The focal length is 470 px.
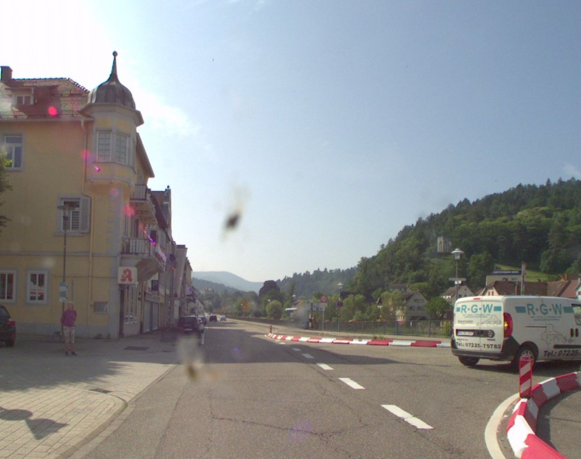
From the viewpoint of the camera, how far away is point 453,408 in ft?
24.7

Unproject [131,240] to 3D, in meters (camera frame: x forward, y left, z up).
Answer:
(22.17, 7.81, -0.43)

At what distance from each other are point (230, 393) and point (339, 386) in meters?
2.31

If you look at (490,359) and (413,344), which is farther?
(413,344)

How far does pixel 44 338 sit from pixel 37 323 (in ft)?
6.56

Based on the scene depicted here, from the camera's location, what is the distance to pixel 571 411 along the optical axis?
748cm

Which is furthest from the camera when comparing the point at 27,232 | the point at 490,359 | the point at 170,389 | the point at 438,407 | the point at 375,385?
the point at 27,232

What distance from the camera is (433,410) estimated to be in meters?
7.23

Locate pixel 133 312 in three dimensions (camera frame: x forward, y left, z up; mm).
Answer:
(25635, 9112, -4648)

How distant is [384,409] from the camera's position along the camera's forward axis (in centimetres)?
723

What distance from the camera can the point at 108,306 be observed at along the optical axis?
2088 cm

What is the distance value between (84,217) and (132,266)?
3223 mm

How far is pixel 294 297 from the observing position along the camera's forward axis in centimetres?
6374

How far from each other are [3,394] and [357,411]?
6.03 metres

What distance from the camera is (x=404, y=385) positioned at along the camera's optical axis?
9.50m

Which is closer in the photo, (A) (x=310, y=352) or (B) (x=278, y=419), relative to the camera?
(B) (x=278, y=419)

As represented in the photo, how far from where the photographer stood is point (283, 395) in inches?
321

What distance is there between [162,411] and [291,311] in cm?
5585

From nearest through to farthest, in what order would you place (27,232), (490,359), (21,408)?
1. (21,408)
2. (490,359)
3. (27,232)

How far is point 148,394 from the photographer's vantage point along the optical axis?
7.90 metres

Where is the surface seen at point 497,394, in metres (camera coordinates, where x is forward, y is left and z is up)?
(8.81, -3.62, -2.94)

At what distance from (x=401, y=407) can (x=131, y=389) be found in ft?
16.4

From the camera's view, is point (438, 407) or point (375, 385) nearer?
point (438, 407)
